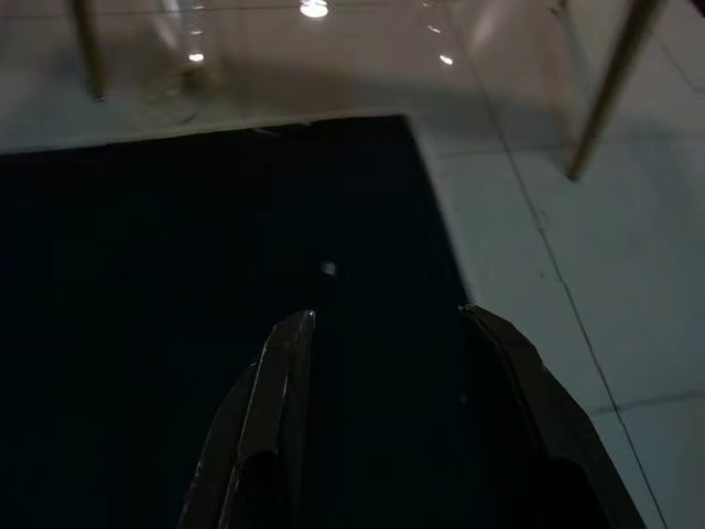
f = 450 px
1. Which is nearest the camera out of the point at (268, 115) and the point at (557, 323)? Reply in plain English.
The point at (557, 323), by the look of it.
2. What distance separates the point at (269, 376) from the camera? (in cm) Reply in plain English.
Its depth is about 8.1 cm.
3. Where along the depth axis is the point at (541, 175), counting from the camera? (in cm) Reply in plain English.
Approximately 97.7 cm.
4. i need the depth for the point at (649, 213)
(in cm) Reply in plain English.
The point at (649, 213) sits about 95.5 cm away.
